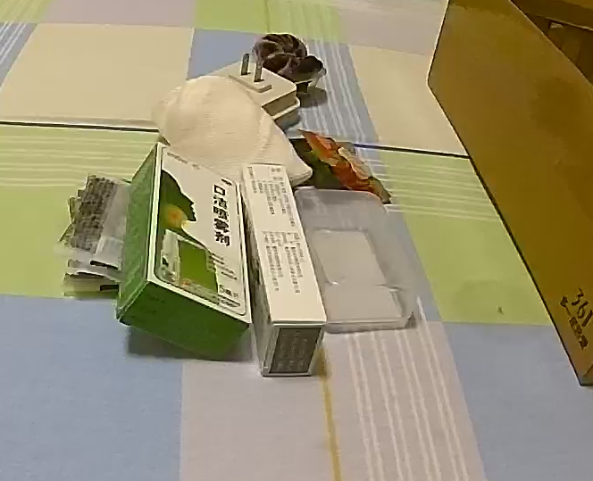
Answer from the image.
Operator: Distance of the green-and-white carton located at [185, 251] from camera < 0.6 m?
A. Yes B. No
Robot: A.
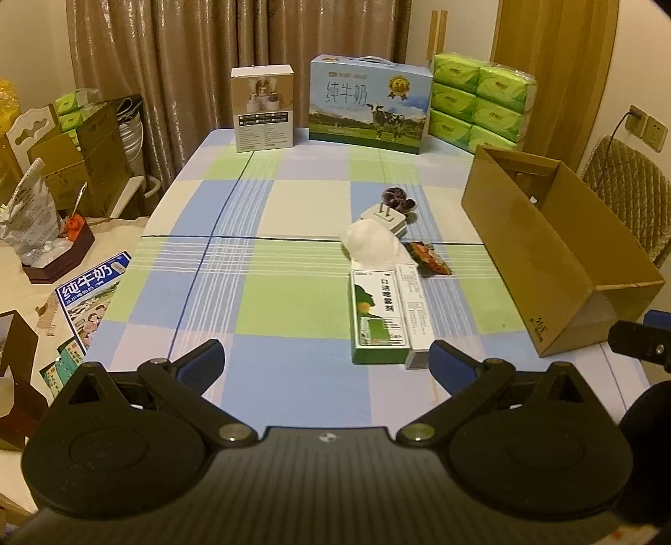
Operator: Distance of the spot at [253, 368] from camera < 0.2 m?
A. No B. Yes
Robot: A.
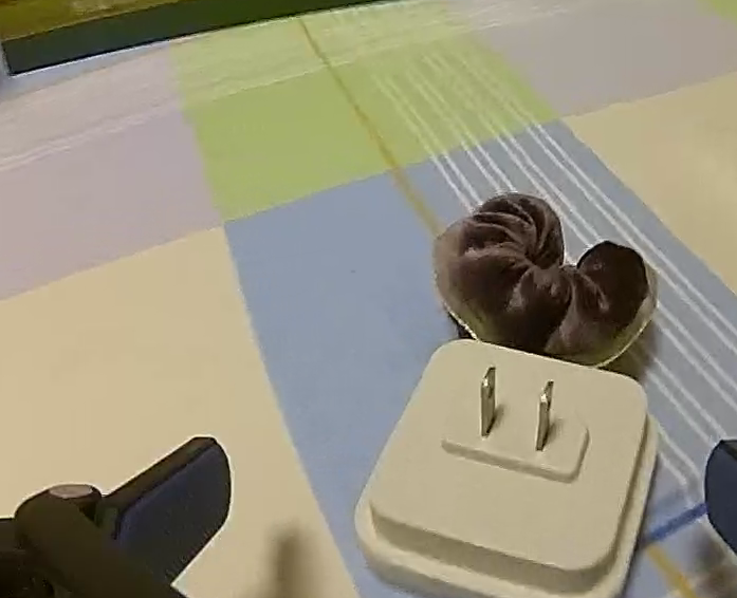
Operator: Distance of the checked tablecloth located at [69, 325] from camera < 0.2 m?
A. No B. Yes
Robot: A.
